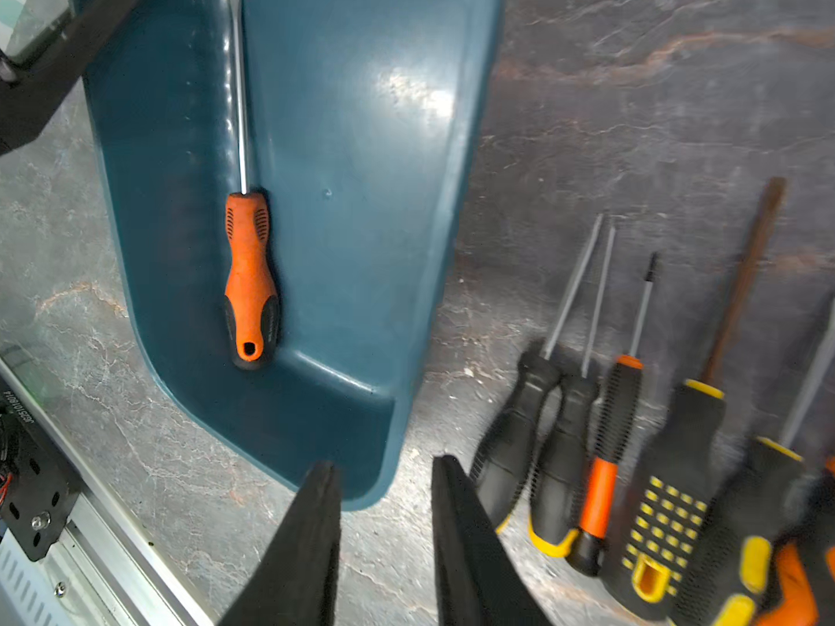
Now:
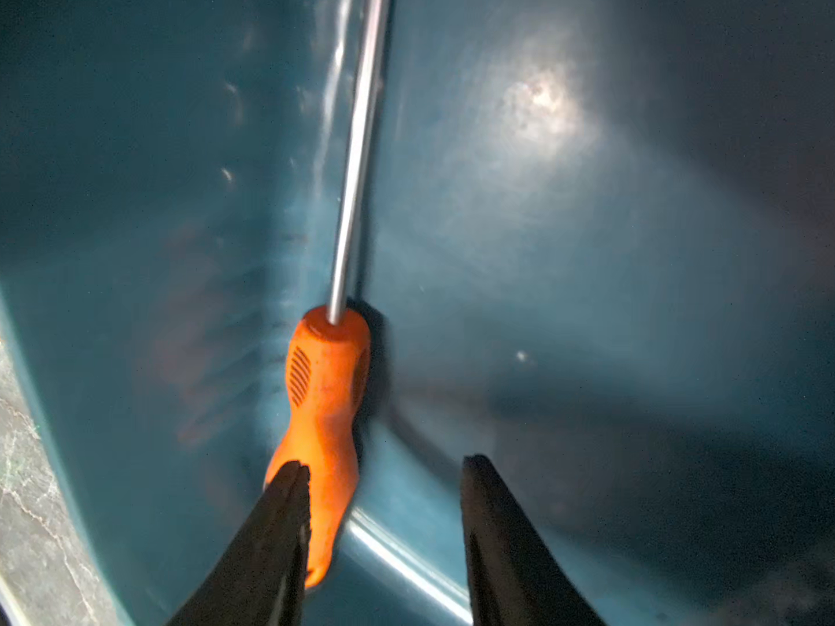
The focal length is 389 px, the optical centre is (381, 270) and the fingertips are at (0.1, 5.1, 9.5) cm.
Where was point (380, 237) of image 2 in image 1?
[262, 151]
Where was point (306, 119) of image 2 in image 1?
[221, 99]
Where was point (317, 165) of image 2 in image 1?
[228, 120]
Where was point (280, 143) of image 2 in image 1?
[206, 113]
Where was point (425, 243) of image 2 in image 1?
[282, 146]
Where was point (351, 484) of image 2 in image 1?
[268, 291]
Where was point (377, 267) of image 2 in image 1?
[263, 167]
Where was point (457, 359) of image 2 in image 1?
[299, 207]
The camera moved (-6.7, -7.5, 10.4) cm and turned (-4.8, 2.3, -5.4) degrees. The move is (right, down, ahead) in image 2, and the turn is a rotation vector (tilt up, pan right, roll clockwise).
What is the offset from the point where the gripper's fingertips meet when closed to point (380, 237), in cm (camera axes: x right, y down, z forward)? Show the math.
In image 1: (262, 151)
Lens distortion: small, but non-square pixels can throw off triangulation
Depth ~ 9.6 cm
Right of the camera = (x - centre x) * depth / focal length = (380 - 381) * 9.6 / 389 = 0.0 cm
Down from the camera = (y - centre y) * depth / focal length = (237 - 270) * 9.6 / 389 = -0.8 cm
From the fingertips = (right, down, depth) - fingertips = (0.0, -0.8, 9.6) - (0.1, 5.1, 9.5) = (-0.1, -5.9, 0.1) cm
Would the fingertips close on that exact spot? no
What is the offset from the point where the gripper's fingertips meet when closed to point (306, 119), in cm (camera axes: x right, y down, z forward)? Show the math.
In image 1: (221, 99)
Lens distortion: small
Without the rotation = (221, 99) rotated by (4.8, -2.3, 5.4) degrees = (214, 39)
Parallax in x = 214 - 306 = -92 px
Pixels from centre = 214 - 381 = -167 px
Depth = (focal length * move right - pixels from centre * move ahead) / parallax = (389 * (-6.7) - (-167) * 10.4) / (-92) = (-2606.3 - (-1736.8)) / (-92) = -869.5 / (-92) = 9.5 cm
Right of the camera ~ -1.8 cm
Down from the camera ~ -3.4 cm
From the fingertips = (right, down, depth) - fingertips = (-1.8, -3.4, 9.5) - (0.1, 5.1, 9.5) = (-1.9, -8.5, 0.0) cm
Would the fingertips close on that exact spot? no
